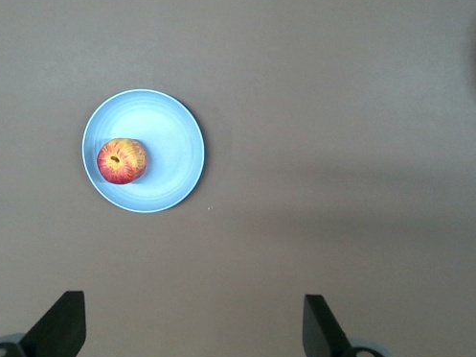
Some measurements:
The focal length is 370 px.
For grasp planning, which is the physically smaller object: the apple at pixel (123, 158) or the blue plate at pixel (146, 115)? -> the apple
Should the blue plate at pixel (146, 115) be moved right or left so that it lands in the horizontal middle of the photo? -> right
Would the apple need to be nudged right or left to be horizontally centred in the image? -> right
